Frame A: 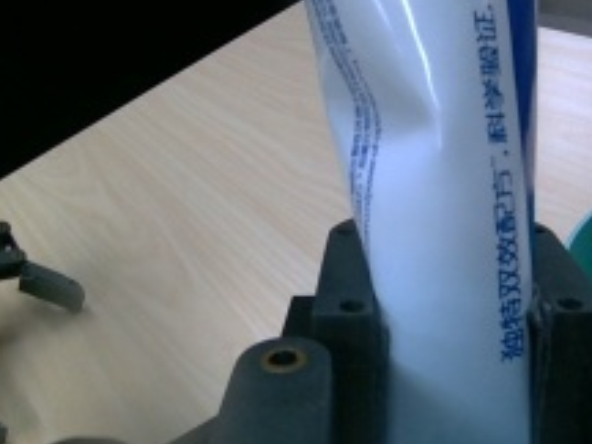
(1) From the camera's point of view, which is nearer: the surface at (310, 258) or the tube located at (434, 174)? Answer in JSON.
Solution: {"result": "tube located at (434, 174)"}
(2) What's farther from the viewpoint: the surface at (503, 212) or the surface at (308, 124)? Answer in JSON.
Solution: {"result": "surface at (308, 124)"}
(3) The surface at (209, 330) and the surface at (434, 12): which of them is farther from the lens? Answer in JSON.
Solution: {"result": "surface at (209, 330)"}
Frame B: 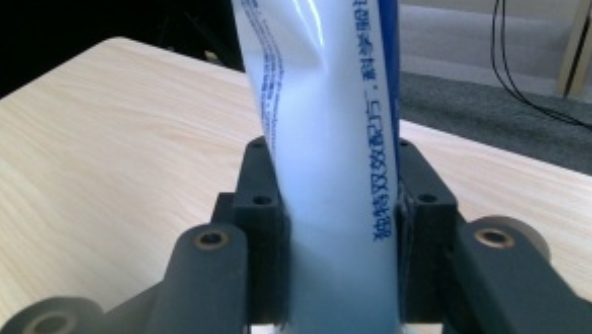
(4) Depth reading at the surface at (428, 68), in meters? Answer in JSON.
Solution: {"result_m": 1.553}
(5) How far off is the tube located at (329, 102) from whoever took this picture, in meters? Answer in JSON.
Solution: {"result_m": 0.070}
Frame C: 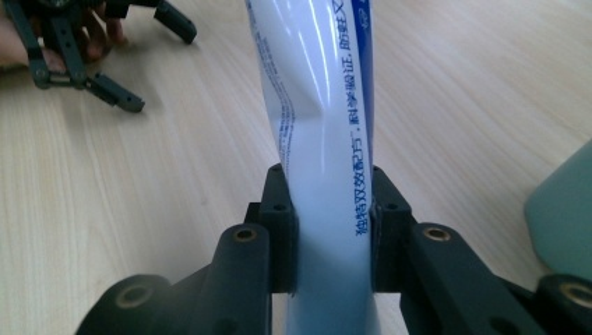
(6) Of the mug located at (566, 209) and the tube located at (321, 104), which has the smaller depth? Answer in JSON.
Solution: {"result": "tube"}
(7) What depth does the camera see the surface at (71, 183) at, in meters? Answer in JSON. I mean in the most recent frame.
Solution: {"result_m": 0.237}
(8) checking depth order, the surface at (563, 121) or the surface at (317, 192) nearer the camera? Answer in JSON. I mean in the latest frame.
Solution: {"result": "surface at (317, 192)"}
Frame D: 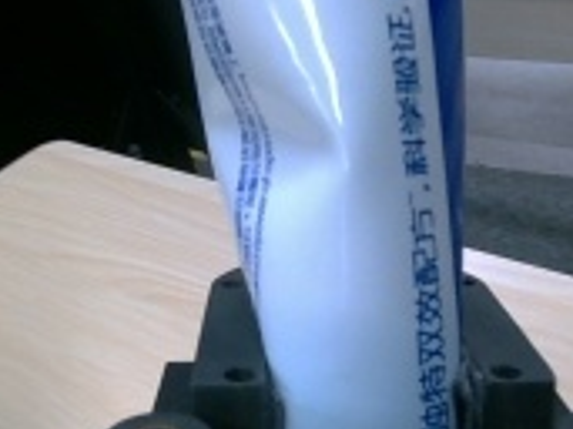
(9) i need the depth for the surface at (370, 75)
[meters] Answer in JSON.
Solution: {"result_m": 0.070}
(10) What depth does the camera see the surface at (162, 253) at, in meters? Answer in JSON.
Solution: {"result_m": 0.468}
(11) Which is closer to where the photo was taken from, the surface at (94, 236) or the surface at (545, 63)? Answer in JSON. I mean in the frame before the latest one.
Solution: {"result": "surface at (94, 236)"}
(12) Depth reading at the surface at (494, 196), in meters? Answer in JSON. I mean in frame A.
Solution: {"result_m": 0.068}
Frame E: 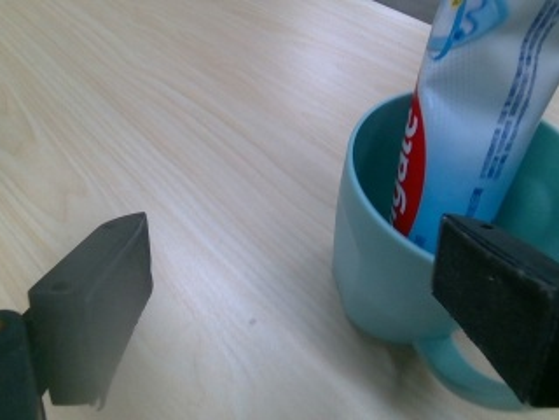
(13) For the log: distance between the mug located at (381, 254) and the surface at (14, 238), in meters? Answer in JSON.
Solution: {"result_m": 0.229}
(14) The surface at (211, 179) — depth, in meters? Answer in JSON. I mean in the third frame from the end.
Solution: {"result_m": 0.227}
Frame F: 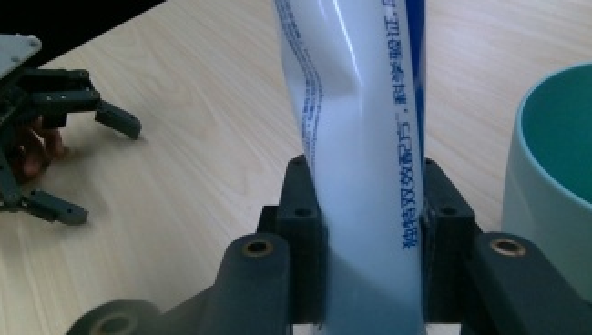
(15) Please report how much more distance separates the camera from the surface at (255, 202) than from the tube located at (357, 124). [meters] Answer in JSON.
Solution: {"result_m": 0.221}
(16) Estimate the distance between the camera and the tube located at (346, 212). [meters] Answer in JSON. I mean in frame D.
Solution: {"result_m": 0.070}
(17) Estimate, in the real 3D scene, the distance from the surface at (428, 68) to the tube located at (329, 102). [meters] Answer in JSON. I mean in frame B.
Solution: {"result_m": 1.592}
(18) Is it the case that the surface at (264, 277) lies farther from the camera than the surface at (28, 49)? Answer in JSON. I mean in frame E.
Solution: {"result": false}
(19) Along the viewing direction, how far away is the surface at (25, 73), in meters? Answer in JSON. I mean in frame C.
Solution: {"result_m": 0.304}
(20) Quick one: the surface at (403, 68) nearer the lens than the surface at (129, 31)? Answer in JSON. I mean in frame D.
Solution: {"result": true}
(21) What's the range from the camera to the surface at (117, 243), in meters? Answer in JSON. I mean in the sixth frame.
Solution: {"result_m": 0.302}
